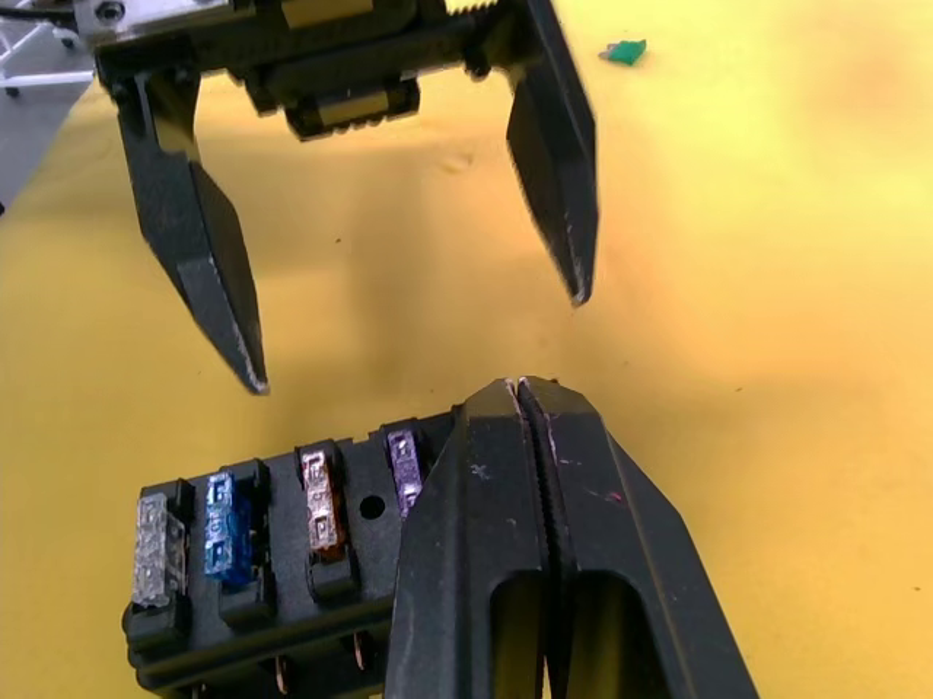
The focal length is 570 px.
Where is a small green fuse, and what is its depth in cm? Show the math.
Location: (627, 51)
Edges: (601, 55), (643, 52)
Span in the image = √((643 - 601)² + (55 - 52)²) = 42 px
Physical span ≈ 1.9 cm
Distance = focal length · physical span / span in the image = 570 · 1.9 / 42 = 25.8 cm
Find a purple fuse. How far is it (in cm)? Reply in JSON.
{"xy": [406, 469], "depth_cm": 10.8}
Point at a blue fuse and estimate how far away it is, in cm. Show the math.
Location: (228, 552)
Edges: (228, 474), (228, 583)
Span in the image = 583 - 474 = 109 px
Physical span ≈ 2.0 cm
Distance = focal length · physical span / span in the image = 570 · 2.0 / 109 = 10.5 cm
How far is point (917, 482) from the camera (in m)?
0.127
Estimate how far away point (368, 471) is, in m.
0.116
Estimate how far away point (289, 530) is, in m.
0.108
